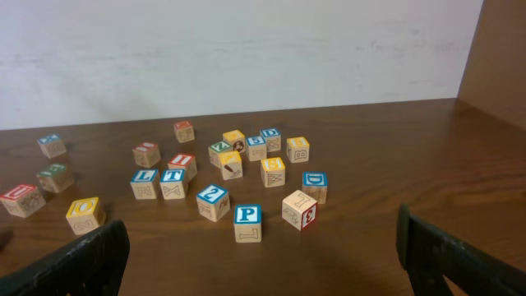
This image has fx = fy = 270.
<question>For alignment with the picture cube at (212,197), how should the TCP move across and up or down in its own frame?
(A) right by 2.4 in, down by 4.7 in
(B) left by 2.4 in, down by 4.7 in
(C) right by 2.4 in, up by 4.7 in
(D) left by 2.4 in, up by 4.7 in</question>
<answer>(B) left by 2.4 in, down by 4.7 in</answer>
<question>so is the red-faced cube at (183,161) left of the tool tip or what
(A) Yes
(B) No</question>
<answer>(A) Yes</answer>
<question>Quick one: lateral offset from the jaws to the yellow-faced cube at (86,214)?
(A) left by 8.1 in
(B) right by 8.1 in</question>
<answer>(A) left by 8.1 in</answer>
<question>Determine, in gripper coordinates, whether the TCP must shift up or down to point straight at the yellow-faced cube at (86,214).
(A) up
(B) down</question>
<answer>(B) down</answer>
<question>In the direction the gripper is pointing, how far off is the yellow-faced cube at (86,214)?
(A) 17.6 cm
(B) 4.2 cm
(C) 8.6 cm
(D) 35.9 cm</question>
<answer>(A) 17.6 cm</answer>
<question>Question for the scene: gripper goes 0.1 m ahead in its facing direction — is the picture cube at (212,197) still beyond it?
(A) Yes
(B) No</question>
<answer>(A) Yes</answer>
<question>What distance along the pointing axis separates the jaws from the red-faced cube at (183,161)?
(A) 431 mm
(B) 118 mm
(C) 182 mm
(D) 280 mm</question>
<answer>(D) 280 mm</answer>
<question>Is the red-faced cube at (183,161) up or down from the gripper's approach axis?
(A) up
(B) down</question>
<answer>(B) down</answer>
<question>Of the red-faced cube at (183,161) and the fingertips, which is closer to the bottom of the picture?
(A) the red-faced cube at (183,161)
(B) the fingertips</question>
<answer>(B) the fingertips</answer>
